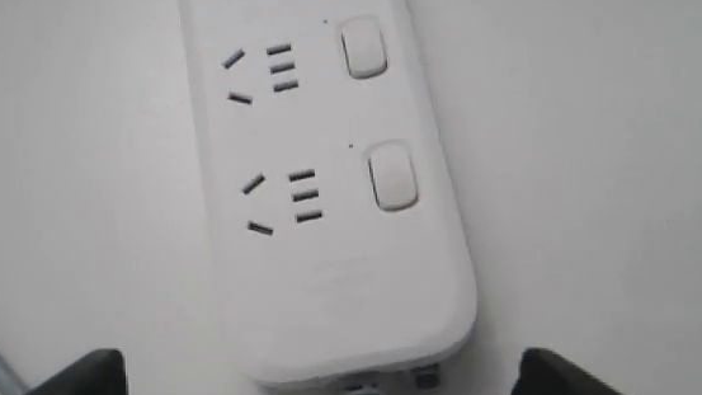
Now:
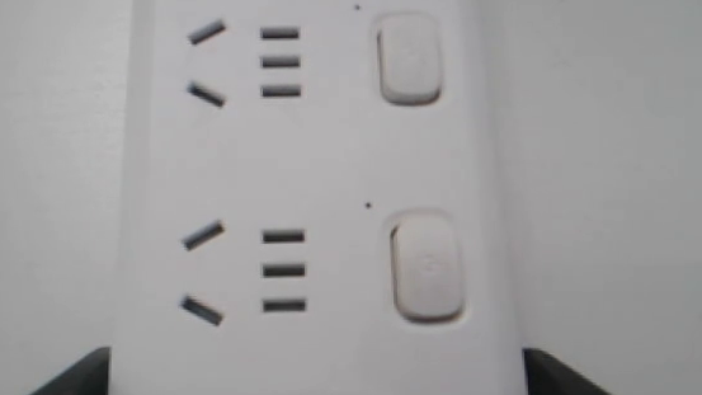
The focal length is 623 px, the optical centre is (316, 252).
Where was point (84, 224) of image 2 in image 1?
[180, 198]
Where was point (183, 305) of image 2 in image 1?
[248, 227]
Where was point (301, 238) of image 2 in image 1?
[313, 174]
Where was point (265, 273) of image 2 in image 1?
[295, 199]
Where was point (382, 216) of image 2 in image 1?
[361, 151]
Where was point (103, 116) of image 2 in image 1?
[179, 125]
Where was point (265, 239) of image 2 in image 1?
[291, 179]
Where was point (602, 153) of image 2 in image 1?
[531, 82]
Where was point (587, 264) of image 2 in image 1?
[527, 164]
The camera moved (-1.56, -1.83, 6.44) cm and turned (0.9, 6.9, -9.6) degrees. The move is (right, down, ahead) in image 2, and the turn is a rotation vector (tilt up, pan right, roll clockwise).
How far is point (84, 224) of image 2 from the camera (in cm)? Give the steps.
In image 1: (180, 198)
Lens distortion: small
Without the rotation = (180, 198) rotated by (-0.9, -6.9, 9.6) degrees = (110, 177)
Disparity in y = 177 - 224 = -47 px
Pixels from centre = 177 - 252 = -75 px
Depth = (focal length * move down - pixels from centre * move ahead) / disparity = (623 * (-1.83) - (-75) * 6.44) / (-47) = (-1140.09 - (-483)) / (-47) = -657.09 / (-47) = 14.0 cm
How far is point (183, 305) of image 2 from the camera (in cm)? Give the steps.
In image 1: (248, 227)
Lens distortion: small
Without the rotation = (248, 227) rotated by (-0.9, -6.9, 9.6) degrees = (176, 219)
Disparity in y = 219 - 305 = -86 px
Pixels from centre = 219 - 252 = -33 px
Depth = (focal length * move down - pixels from centre * move ahead) / disparity = (623 * (-1.83) - (-33) * 6.44) / (-86) = (-1140.09 - (-212.52)) / (-86) = -927.57 / (-86) = 10.8 cm
